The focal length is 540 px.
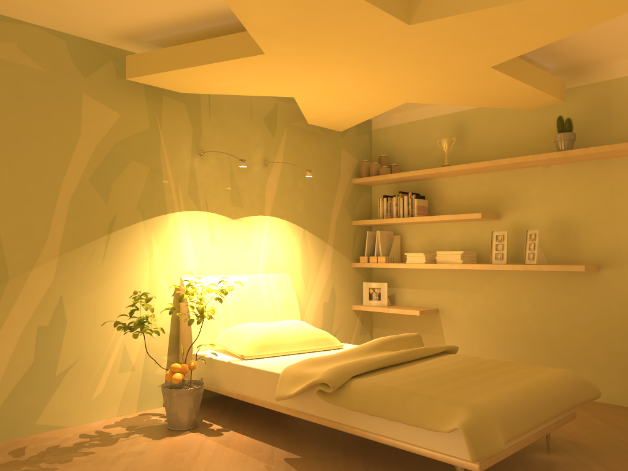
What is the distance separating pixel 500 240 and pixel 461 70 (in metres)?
1.55

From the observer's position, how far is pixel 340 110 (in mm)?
4176

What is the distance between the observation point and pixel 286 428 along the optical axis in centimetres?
327

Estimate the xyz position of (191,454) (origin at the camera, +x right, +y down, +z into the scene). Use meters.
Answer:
(-0.64, 1.14, 2.83)

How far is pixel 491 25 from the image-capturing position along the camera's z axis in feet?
8.66

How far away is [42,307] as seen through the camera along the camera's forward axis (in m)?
3.20

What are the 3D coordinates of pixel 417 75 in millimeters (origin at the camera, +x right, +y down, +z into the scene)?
(642, -991, 3360)

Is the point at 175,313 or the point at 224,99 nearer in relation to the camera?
the point at 175,313

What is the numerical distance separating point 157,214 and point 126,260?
1.26 ft

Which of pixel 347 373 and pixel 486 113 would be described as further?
pixel 486 113

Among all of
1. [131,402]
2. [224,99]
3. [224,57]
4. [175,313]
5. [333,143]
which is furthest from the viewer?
[333,143]

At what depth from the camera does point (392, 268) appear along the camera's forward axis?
17.1ft

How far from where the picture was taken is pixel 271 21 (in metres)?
2.59

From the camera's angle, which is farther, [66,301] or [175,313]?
[175,313]

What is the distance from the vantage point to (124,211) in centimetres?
357

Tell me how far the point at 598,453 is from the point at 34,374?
3.15 meters

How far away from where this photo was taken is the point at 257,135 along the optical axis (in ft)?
14.4

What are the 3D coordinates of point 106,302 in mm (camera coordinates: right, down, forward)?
(-1324, 425, 3470)

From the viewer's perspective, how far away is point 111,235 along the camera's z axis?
3503 mm

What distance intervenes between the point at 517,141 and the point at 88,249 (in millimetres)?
3296

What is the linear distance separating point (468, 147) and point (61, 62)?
3.18 meters

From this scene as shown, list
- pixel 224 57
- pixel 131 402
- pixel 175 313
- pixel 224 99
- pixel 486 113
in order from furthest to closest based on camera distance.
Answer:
pixel 486 113 → pixel 224 99 → pixel 175 313 → pixel 131 402 → pixel 224 57

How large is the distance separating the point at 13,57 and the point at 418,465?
3142 millimetres
